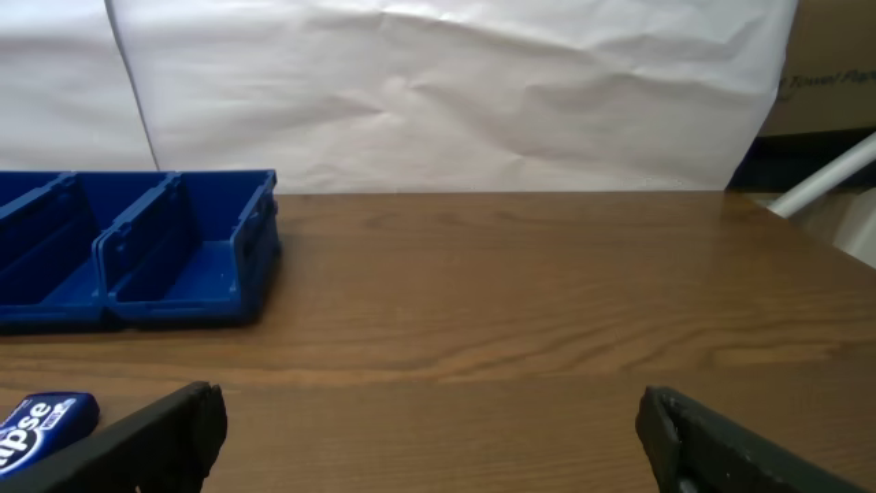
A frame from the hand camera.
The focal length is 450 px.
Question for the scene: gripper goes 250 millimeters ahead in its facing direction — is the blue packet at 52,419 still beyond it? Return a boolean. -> false
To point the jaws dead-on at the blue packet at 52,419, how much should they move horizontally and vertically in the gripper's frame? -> Shift 225 millimeters to the left and 136 millimeters down.
